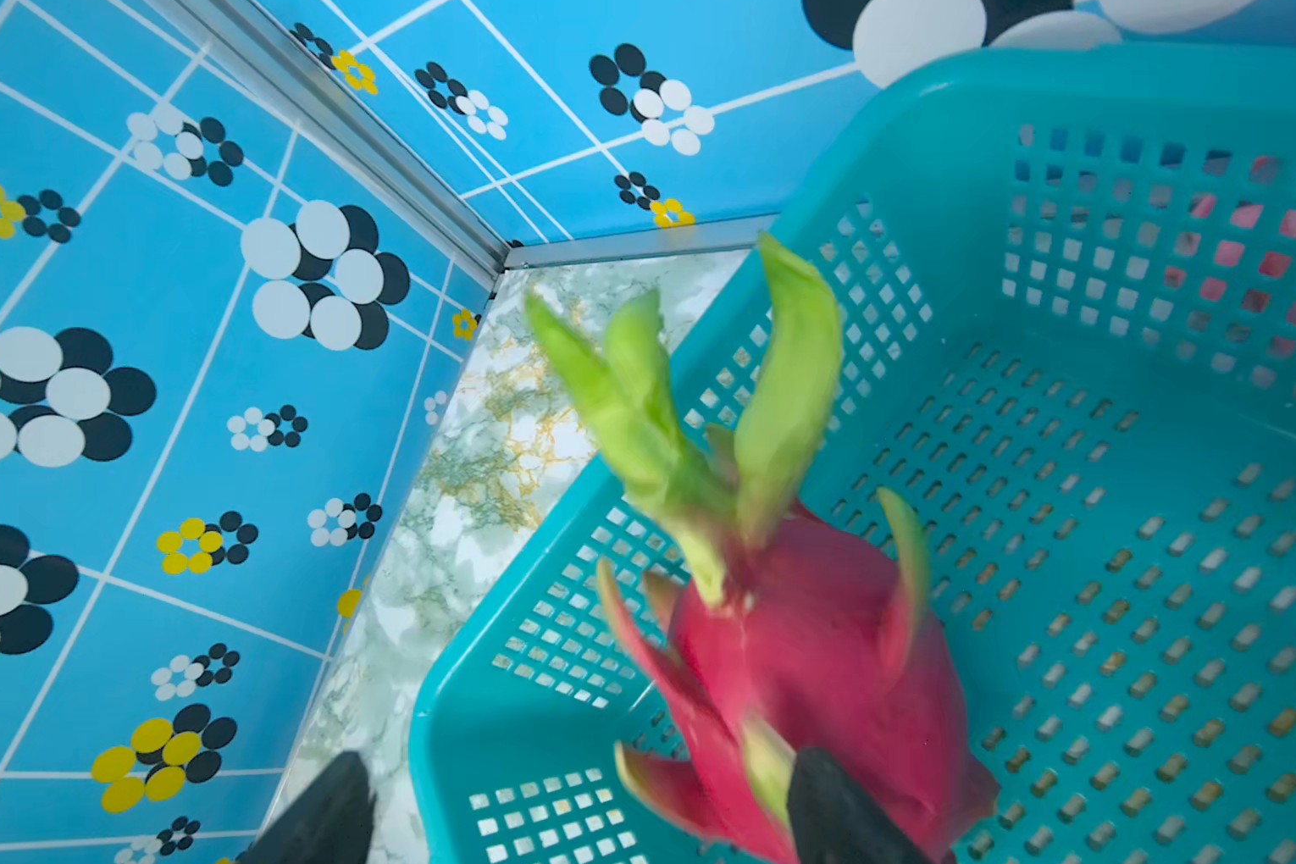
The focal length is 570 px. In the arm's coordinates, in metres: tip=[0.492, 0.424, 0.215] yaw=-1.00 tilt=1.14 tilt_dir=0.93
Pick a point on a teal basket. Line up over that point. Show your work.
Teal basket: at (1067, 224)
Going straight down, the gripper lands at: (861, 815)
Offset right in the picture ≈ 0.128 m
Offset up in the picture ≈ 0.176 m
Picture right, in the arm's axes = (cos(yaw), sin(yaw)) = (cos(-1.00), sin(-1.00)) = (0.540, -0.841)
Picture up, in the arm's axes = (-sin(yaw), cos(yaw)) = (0.841, 0.540)
Move = offset right × picture right + offset up × picture up = 0.128 × (0.540, -0.841) + 0.176 × (0.841, 0.540) = (0.217, -0.013) m
Goal = tip + move = (0.492, 0.424) + (0.217, -0.013) = (0.709, 0.411) m
Length of the move = √(0.217² + (-0.013)²) = 0.217 m
Already lined up (within 0.02 m)? 0.217 ≥ 0.02, so no
